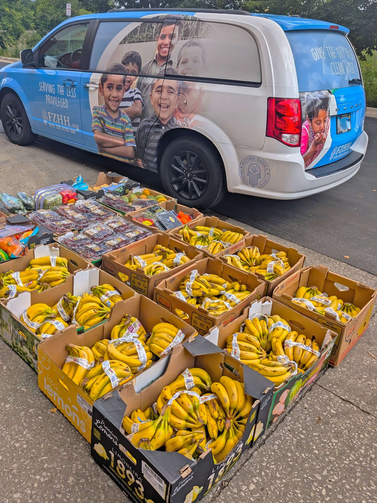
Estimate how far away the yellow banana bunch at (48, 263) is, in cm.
360.0
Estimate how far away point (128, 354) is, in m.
2.68
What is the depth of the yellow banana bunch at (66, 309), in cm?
314.8
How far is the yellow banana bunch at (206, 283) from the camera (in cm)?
342.4
